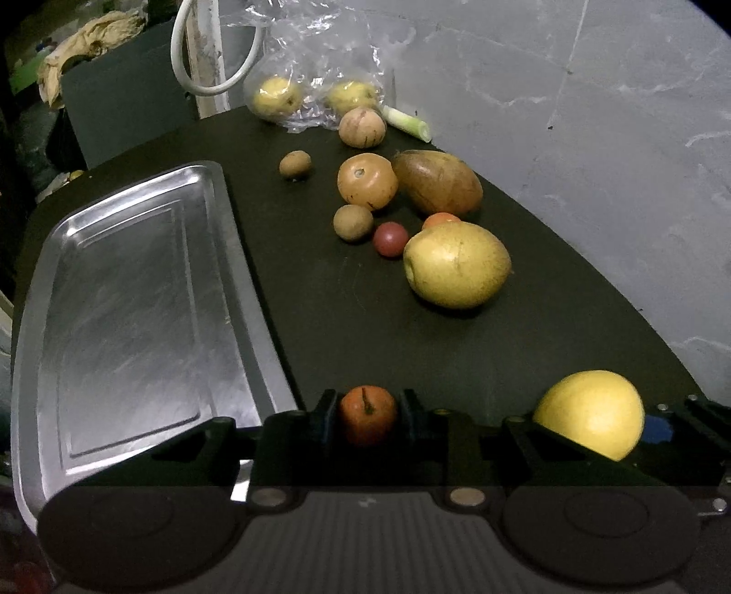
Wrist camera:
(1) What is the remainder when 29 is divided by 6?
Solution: The remainder is 5.
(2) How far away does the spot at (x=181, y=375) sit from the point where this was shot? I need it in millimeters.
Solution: 174
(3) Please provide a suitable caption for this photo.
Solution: A robotic gripper is positioned at a small round orange item, with assorted produce and a metal tray nearby.
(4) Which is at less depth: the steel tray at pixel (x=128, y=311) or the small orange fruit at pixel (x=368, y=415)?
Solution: small orange fruit
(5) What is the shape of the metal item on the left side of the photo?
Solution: Rectangular with rounded corners
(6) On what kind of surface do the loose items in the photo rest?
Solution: A dark, smooth tabletop
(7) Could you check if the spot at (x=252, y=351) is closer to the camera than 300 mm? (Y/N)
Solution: Y.
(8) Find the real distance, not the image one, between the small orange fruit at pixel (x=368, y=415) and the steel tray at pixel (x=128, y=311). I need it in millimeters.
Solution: 185
